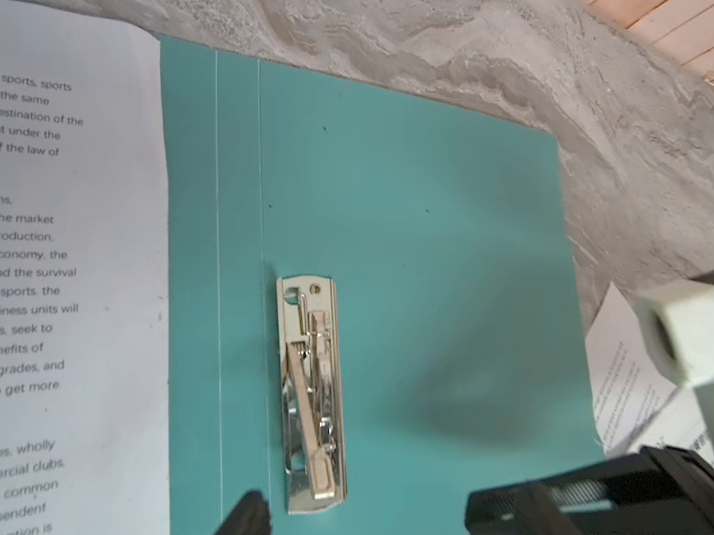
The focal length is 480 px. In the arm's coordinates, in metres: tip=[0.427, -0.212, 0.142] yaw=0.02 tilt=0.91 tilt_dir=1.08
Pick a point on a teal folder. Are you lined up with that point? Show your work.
Teal folder: pixel (398, 194)
Spot straight below the gripper: (220, 453)
Error right in the picture ≈ 0.087 m
Error up in the picture ≈ 0.125 m
Picture right, in the arm's axes = (cos(yaw), sin(yaw)) = (cos(0.02), sin(0.02)) = (1.000, 0.020)
Picture up, in the arm's axes = (-sin(yaw), cos(yaw)) = (-0.020, 1.000)
Move = error right × picture right + error up × picture up = 0.087 × (1.000, 0.020) + 0.125 × (-0.020, 1.000) = (0.084, 0.127) m
Target = tip + move = (0.427, -0.212) + (0.084, 0.127) = (0.511, -0.085) m
Distance to move = √(0.084² + 0.127²) = 0.152 m
Lined up (within 0.02 m)? 0.152 ≥ 0.02, so no
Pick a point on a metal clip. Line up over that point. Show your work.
Metal clip: pixel (308, 306)
Spot straight below the gripper: (220, 453)
Error right in the picture ≈ 0.035 m
Error up in the picture ≈ 0.060 m
Picture right, in the arm's axes = (cos(yaw), sin(yaw)) = (cos(0.02), sin(0.02)) = (1.000, 0.020)
Picture up, in the arm's axes = (-sin(yaw), cos(yaw)) = (-0.020, 1.000)
Move = error right × picture right + error up × picture up = 0.035 × (1.000, 0.020) + 0.060 × (-0.020, 1.000) = (0.034, 0.061) m
Target = tip + move = (0.427, -0.212) + (0.034, 0.061) = (0.461, -0.151) m
Distance to move = √(0.034² + 0.061²) = 0.070 m
Lined up to begin with (within 0.02 m)? 0.070 ≥ 0.02, so no
